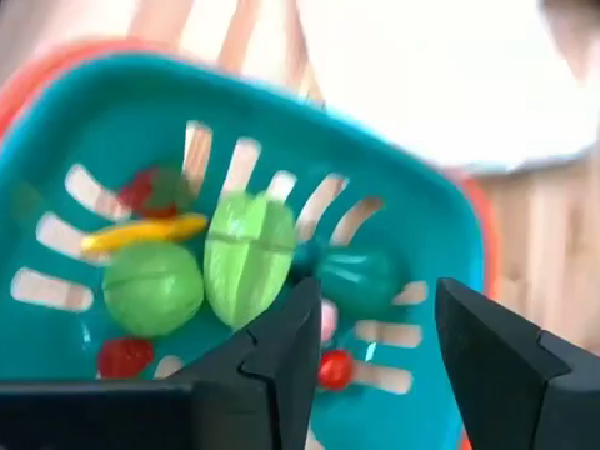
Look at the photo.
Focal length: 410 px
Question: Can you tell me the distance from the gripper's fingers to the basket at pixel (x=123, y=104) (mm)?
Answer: 156 millimetres

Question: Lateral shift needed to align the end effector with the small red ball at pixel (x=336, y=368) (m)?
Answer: 0.018 metres to the left

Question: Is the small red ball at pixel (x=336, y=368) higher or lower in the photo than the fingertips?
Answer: lower

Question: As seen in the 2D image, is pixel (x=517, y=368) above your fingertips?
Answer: no

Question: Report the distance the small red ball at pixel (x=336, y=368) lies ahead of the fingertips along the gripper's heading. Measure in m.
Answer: 0.105 metres

